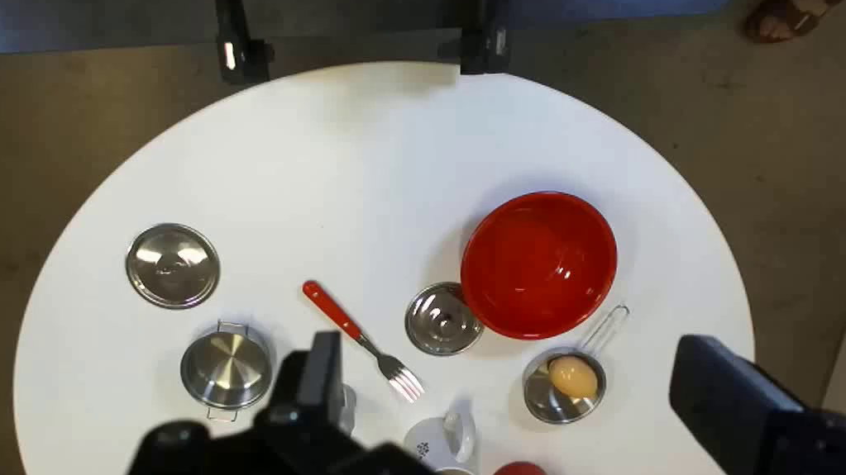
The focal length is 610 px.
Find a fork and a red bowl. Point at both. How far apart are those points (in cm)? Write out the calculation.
Fork: at (356, 333), depth ~ 69.7 cm
Red bowl: at (538, 266), depth ~ 68.0 cm
Offset across the image ~ 21.9 cm
Depth offset = 69.7 - 68.0 = 1.7 cm
Straight-line distance = sqrt(offset across the image**2 + depth offset**2) = sqrt(21.9**2 + 1.7**2) = 22.0 cm
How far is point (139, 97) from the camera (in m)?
1.376
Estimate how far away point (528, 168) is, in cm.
64.6
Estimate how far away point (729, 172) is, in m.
1.479
